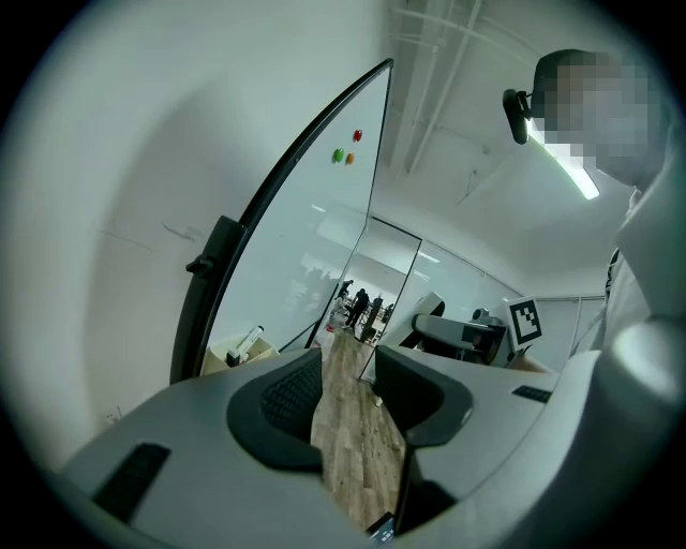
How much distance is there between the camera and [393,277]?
3.143 m

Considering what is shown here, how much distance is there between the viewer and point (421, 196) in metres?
2.500

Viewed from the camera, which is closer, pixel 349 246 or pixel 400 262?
pixel 349 246

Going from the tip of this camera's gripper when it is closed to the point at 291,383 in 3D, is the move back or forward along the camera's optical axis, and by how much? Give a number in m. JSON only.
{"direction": "back", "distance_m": 0.047}

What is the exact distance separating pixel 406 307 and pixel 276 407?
100.19 inches

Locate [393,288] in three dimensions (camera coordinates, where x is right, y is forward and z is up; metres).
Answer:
(1.006, 3.145, -0.347)

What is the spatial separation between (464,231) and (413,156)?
1529 mm

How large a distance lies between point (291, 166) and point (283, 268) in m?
0.191

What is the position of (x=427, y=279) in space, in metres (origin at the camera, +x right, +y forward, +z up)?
(1.304, 2.362, -0.120)

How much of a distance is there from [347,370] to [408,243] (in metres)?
2.290

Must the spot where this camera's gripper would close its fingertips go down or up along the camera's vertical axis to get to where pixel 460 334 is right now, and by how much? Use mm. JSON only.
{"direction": "down", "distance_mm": 22}

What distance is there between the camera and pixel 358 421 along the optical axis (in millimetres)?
1274

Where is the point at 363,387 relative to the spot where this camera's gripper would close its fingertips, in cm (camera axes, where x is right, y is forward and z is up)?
(28.0, 189.5, -159.8)

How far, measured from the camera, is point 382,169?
262.4 cm

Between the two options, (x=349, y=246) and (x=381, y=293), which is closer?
(x=349, y=246)

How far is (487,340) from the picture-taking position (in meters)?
0.155

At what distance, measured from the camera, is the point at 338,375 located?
206.8 centimetres

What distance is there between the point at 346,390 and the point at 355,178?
2229 millimetres

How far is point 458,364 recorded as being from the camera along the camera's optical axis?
0.060 meters

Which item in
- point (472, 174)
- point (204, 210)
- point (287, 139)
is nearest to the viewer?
point (204, 210)

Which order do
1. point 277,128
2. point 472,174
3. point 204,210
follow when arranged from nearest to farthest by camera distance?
1. point 204,210
2. point 277,128
3. point 472,174

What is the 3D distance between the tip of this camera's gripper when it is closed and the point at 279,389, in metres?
0.064

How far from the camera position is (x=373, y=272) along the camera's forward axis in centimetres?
322.3

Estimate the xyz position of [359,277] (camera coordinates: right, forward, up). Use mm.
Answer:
(329, 3303, -113)

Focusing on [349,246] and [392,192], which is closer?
[349,246]

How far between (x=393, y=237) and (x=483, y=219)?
1770 millimetres

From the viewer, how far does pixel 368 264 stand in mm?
3238
